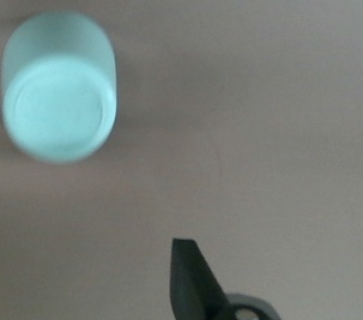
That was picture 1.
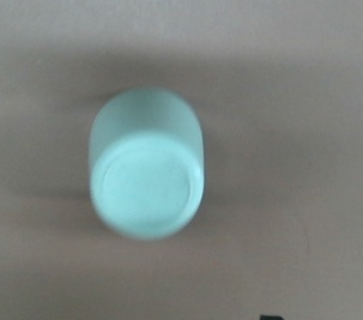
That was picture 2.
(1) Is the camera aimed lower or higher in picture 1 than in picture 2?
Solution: lower
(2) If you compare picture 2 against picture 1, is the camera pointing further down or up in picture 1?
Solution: down
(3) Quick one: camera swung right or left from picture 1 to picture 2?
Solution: left
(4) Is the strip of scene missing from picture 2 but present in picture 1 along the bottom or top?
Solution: bottom
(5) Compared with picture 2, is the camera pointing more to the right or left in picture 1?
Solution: right
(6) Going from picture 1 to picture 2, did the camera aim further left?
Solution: yes
